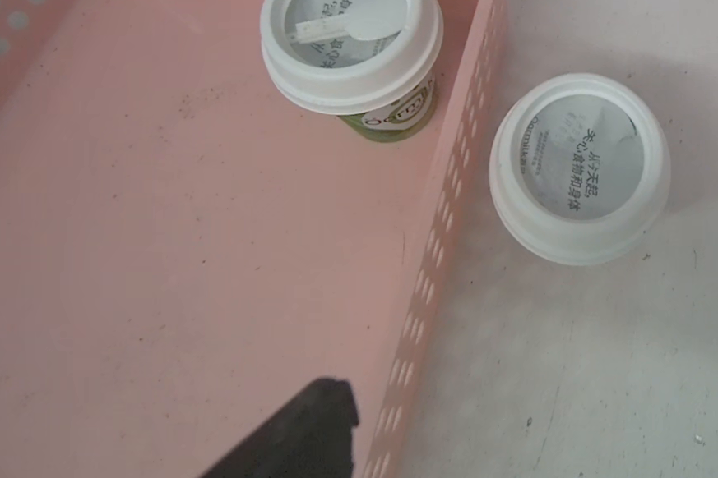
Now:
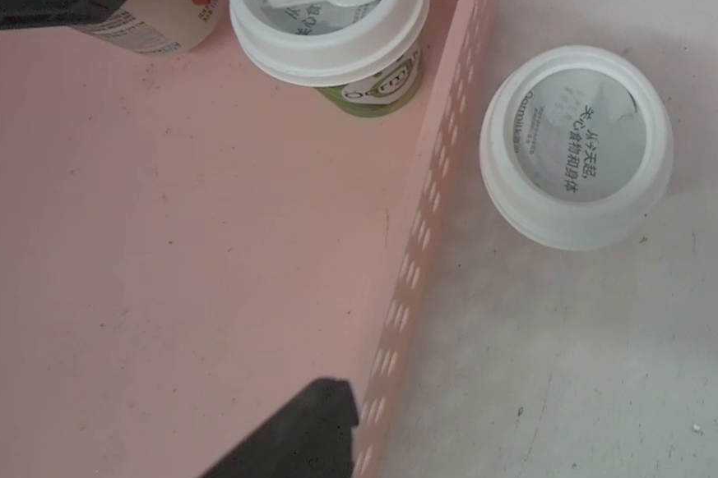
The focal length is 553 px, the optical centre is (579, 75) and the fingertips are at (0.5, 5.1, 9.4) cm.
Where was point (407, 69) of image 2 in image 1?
[422, 97]
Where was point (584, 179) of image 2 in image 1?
[586, 198]
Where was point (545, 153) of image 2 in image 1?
[550, 174]
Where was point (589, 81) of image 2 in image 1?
[591, 106]
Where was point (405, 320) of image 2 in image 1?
[420, 334]
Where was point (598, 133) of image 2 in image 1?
[600, 155]
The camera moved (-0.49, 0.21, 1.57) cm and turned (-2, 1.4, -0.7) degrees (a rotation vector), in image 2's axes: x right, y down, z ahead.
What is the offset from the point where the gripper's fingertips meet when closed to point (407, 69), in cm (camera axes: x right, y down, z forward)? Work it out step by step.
Match in image 1: (422, 97)
Lens distortion: small
Corrected for the turn = (422, 97) rotated by (2, -1.4, 0.7) degrees = (407, 76)
Disparity in y = 76 − 69 = 7 px, too small to triangulate
Depth by eye ≈ 24.7 cm
Right of the camera = (x − centre x) × depth / focal length = (407 − 579) × 24.7 / 553 = -7.7 cm
Down from the camera = (y − centre y) × depth / focal length = (69 − 75) × 24.7 / 553 = -0.3 cm
From the fingertips = (right, down, depth) − fingertips = (-7.7, -0.3, 24.7) − (0.5, 5.1, 9.4) = (-8.2, -5.4, 15.3) cm
Between the fingers? no
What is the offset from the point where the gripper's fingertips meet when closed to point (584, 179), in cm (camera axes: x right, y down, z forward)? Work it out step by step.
Match in image 1: (586, 198)
Lens distortion: small
Corrected for the turn = (586, 198) rotated by (2, -1.4, 0.7) degrees = (571, 178)
Disparity in x = 571 − 584 = -13 px
Pixels from centre = 571 − 579 = -8 px
Depth = (focal length × move right − pixels from centre × move ahead) / disparity = (553 × (-0.49) − (-8) × 1.57) / (-13) = (-270.97 − (-12.56)) / (-13) = -258.41 / (-13) = 19.9 cm
Right of the camera ≈ 0.2 cm
Down from the camera ≈ 3.5 cm
From the fingertips = (right, down, depth) − fingertips = (0.2, 3.5, 19.9) − (0.5, 5.1, 9.4) = (-0.3, -1.6, 10.5) cm
Between the fingers? no
